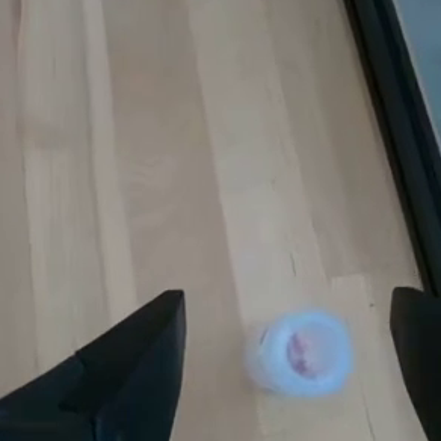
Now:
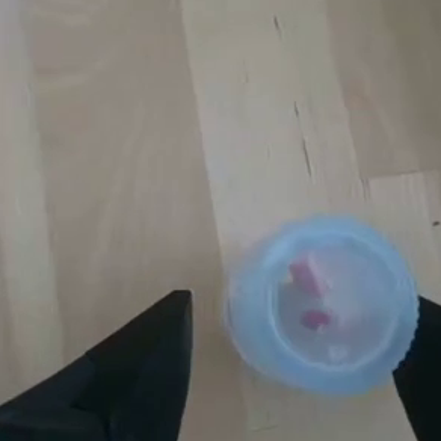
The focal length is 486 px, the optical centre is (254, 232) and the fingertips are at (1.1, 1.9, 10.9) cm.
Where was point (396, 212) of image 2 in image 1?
[347, 298]
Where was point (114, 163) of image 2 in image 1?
[178, 276]
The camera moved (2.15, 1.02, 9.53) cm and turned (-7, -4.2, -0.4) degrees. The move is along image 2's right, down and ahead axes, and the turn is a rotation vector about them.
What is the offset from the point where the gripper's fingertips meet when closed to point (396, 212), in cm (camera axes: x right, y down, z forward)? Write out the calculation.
Same point in image 1: (347, 298)
Lens distortion: small
Without the rotation = (347, 298) rotated by (7, 4.2, 0.4) degrees = (383, 240)
Shift in y = 240 - 212 = 28 px
Pixels from centre = 240 - 232 = 8 px
Depth = (focal length × move down - pixels from centre × move ahead) / shift = (486 × 1.02 - 8 × 9.53) / 28 = (495.72 - 76.24) / 28 = 419.48 / 28 = 15.0 cm
Right of the camera = (x - centre x) × depth / focal length = (396 - 254) × 15.0 / 486 = 4.4 cm
Down from the camera = (y - centre y) × depth / focal length = (212 - 232) × 15.0 / 486 = -0.6 cm
Offset = (right, down, depth) - fingertips = (4.4, -0.6, 15.0) - (1.1, 1.9, 10.9) = (3.3, -2.5, 4.1) cm
Between the fingers? no
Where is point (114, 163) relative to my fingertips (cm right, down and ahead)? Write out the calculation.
Same point in image 1: (178, 276)
Lens distortion: small
Without the rotation = (178, 276) rotated by (7, 4.2, 0.4) degrees = (214, 216)
Shift in x = 214 - 114 = 100 px
Pixels from centre = 214 - 254 = -40 px
Depth = (focal length × move right - pixels from centre × move ahead) / shift = (486 × 2.15 - (-40) × 9.53) / 100 = (1044.9 - (-381.2)) / 100 = 1426.1 / 100 = 14.3 cm
Right of the camera = (x - centre x) × depth / focal length = (114 - 254) × 14.3 / 486 = -4.1 cm
Down from the camera = (y - centre y) × depth / focal length = (163 - 232) × 14.3 / 486 = -2.0 cm
Offset = (right, down, depth) - fingertips = (-4.1, -2.0, 14.3) - (1.1, 1.9, 10.9) = (-5.2, -3.9, 3.4) cm
Between the fingers? no
